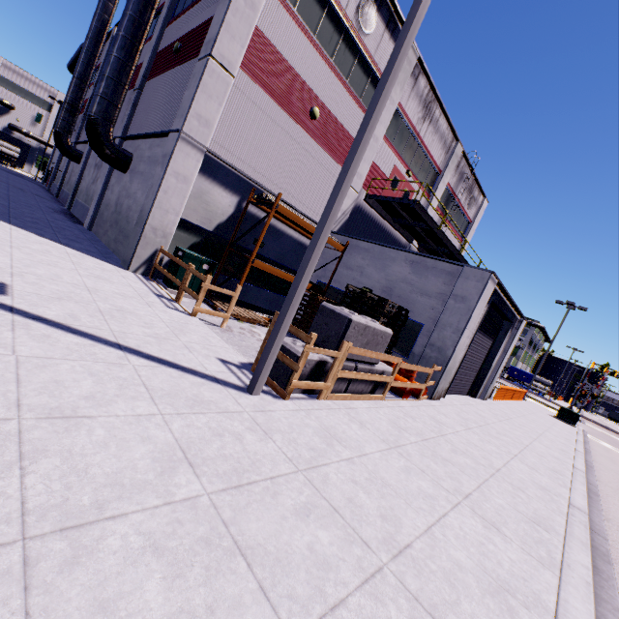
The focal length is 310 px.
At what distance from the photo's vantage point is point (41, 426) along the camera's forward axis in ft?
8.98

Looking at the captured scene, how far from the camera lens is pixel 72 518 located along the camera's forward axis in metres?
2.10

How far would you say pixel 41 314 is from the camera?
187 inches

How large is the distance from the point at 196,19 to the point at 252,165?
611 cm

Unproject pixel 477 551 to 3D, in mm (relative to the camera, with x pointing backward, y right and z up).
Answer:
(-3652, 1980, -2859)

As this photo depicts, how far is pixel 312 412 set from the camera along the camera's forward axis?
18.2ft

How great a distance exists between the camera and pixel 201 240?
12.1 m

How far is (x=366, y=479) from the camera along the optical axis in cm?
416

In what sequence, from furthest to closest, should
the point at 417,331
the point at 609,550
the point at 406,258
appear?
the point at 406,258
the point at 417,331
the point at 609,550

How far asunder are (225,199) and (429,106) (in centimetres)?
1413

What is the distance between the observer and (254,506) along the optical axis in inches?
114

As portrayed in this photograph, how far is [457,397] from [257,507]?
13.5 metres

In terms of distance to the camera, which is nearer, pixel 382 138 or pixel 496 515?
pixel 496 515

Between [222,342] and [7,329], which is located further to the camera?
[222,342]

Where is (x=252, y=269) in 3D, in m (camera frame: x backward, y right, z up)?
(-14.08, -2.57, 1.83)

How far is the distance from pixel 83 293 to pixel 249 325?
5.24 m

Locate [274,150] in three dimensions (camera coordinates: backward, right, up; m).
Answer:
(-12.60, -1.44, 6.48)

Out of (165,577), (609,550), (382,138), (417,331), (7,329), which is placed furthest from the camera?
(382,138)

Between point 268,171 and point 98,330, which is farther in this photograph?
point 268,171

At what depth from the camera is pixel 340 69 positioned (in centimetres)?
1347

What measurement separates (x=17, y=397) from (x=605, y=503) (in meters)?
13.5

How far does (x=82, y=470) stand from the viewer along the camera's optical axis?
249 cm

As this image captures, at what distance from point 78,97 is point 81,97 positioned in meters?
0.19
